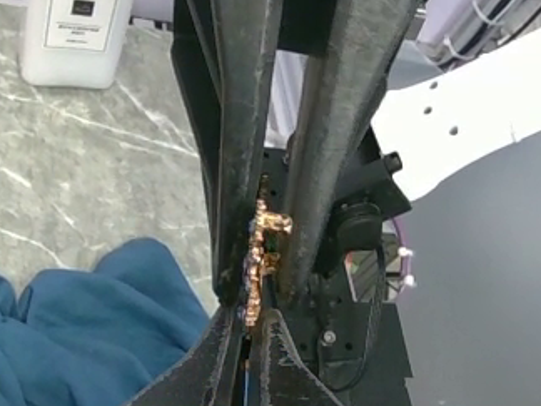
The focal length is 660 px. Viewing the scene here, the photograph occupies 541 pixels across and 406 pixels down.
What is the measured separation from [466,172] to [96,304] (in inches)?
16.61

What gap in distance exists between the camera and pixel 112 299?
43.9cm

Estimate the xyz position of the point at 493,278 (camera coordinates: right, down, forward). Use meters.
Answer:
(0.213, 0.072, 0.618)

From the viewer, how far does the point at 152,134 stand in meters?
0.565

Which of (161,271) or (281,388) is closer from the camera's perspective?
(281,388)

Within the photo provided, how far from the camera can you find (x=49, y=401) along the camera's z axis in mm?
385

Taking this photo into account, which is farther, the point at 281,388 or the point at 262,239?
the point at 262,239

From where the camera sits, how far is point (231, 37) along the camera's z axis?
0.125 meters

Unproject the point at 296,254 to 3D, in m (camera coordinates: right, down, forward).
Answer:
(0.005, 0.011, 0.136)

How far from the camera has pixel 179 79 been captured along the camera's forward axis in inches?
6.70

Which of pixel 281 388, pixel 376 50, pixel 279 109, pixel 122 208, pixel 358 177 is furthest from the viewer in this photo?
pixel 279 109

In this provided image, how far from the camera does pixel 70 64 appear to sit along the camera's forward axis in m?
0.533

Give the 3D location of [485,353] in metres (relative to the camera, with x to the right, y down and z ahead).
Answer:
(0.189, 0.132, 0.564)

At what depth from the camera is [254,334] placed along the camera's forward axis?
0.402 ft

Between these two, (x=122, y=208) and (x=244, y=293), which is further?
(x=122, y=208)

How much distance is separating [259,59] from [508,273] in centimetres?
56.5

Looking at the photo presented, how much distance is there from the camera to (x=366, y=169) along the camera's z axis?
0.424 metres

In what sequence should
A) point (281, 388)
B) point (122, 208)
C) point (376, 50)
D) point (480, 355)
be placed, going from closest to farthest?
point (281, 388) → point (376, 50) → point (122, 208) → point (480, 355)

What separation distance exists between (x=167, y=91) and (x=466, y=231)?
1.034 feet

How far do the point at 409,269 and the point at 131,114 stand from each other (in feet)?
0.918

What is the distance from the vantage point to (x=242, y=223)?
0.134 meters

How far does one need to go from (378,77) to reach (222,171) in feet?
0.116

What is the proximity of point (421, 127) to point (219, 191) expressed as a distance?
0.308m
